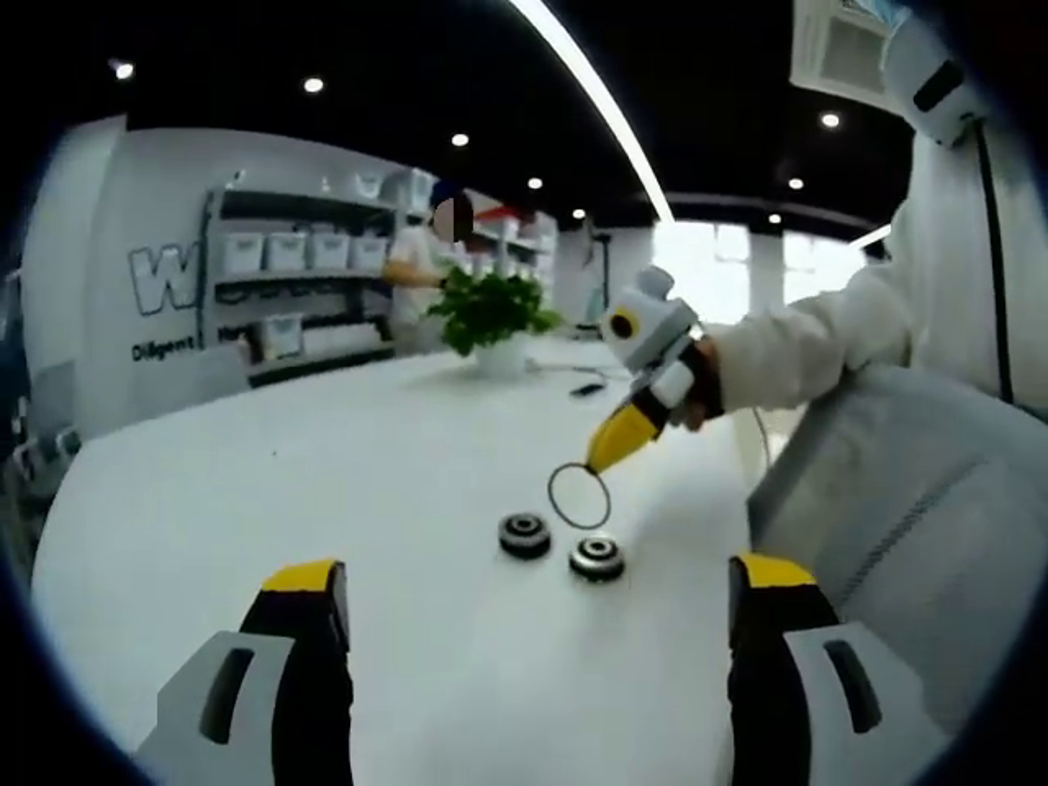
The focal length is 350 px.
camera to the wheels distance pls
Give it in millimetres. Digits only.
260
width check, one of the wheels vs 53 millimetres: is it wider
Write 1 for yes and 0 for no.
0
